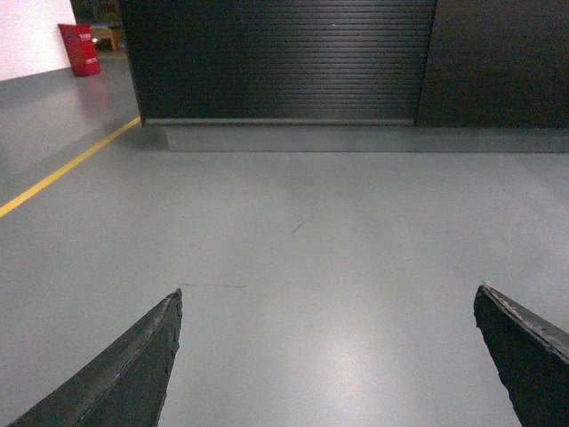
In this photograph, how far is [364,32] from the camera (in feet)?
4.91

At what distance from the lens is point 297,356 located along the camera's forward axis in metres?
0.78

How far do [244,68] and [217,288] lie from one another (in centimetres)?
107.5

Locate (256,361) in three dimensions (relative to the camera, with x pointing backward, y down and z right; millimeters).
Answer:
(-771, 306, -77)

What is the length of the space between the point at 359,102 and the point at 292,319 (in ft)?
3.76

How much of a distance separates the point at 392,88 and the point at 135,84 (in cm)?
118.3

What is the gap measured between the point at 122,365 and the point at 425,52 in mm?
1740

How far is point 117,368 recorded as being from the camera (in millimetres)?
71

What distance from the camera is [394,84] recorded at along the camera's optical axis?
5.224 ft

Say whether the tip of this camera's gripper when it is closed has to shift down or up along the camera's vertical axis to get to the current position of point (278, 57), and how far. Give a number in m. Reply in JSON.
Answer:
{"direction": "up", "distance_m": 0.743}

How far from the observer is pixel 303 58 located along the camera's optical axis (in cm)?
156.3

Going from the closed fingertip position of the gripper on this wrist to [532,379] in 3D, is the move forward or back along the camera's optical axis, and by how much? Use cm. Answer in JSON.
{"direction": "back", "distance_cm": 2.5}

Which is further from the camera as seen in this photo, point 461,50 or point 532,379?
point 461,50

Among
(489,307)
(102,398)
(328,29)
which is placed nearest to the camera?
(102,398)

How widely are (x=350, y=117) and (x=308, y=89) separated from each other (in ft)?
0.77

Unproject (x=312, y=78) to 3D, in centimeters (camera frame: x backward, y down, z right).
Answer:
(-160.2, -63.9, 9.3)

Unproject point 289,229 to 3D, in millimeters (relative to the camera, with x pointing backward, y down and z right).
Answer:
(-1214, 32, -8)

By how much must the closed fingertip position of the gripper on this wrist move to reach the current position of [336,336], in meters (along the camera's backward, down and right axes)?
(-0.726, 0.247, 0.095)

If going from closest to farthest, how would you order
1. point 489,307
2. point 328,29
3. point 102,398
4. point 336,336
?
1. point 102,398
2. point 489,307
3. point 336,336
4. point 328,29

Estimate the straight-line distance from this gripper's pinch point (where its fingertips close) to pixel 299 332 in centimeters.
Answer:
77.4

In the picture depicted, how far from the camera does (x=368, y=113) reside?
1.66 m

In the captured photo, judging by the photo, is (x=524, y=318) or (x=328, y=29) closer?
(x=524, y=318)

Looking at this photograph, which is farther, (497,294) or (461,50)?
(461,50)

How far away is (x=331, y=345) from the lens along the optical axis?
80.5cm

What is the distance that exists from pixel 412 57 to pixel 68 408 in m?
1.74

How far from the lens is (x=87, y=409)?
0.06 meters

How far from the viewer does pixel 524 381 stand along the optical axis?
0.08 m
